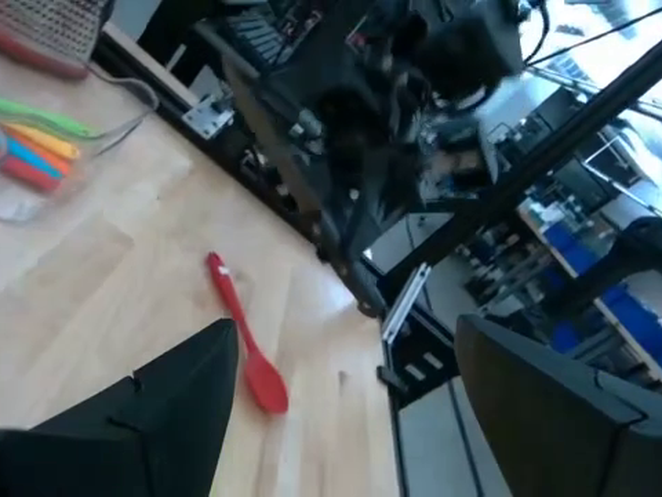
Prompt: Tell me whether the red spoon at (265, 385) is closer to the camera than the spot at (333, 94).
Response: No

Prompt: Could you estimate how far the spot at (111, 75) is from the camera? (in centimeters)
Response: About 62.4 centimeters

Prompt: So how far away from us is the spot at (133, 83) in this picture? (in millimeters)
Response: About 638 millimeters

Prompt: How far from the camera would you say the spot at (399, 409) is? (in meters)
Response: About 0.598 meters

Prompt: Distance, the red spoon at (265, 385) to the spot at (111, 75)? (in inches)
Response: About 19.8 inches

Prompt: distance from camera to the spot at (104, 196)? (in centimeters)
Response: About 44.3 centimeters

